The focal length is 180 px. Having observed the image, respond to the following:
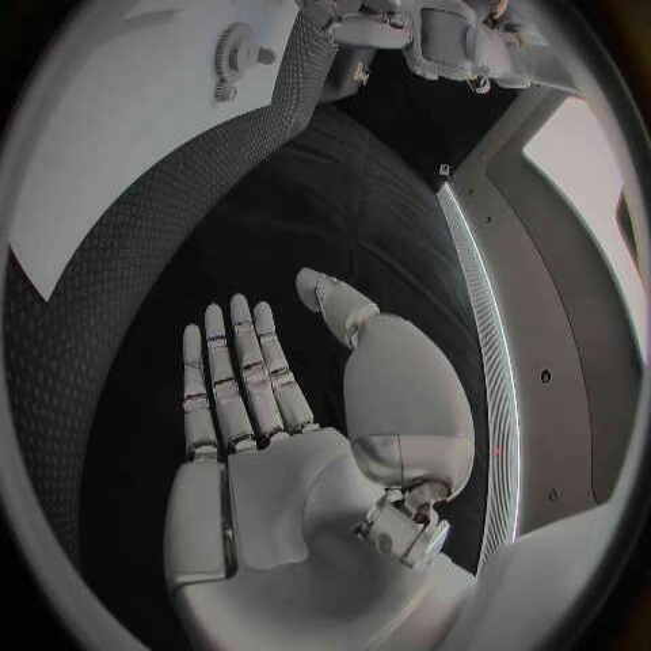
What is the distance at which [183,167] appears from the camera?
0.144 metres

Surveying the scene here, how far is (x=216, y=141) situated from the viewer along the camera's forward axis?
17.2cm

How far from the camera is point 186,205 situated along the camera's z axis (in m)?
0.184

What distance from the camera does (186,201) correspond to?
181mm

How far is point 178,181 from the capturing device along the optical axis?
147 mm

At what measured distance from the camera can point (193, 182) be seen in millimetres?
174

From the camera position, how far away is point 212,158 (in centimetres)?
18.4

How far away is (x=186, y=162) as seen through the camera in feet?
0.468
